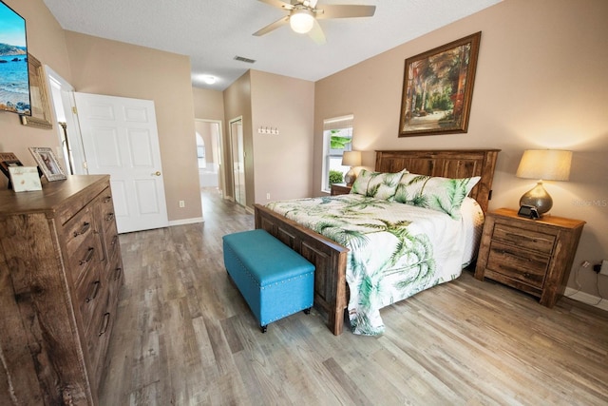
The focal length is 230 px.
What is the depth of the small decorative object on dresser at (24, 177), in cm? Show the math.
Opposite edges: (10, 179), (40, 179)
Physical span ≈ 16.0 cm
Span in pixels = 40 − 10 = 30 px
Distance from the camera = focal length × physical span ÷ span in pixels = 230 × 16.0 ÷ 30 = 122.7 cm
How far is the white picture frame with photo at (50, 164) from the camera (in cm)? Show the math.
Opposite edges: (39, 147), (57, 180)
Physical span ≈ 28.5 cm
Span in pixels = √((57 − 39)² + (180 − 147)²) = 38 px
Distance from the camera = focal length × physical span ÷ span in pixels = 230 × 28.5 ÷ 38 = 172.5 cm
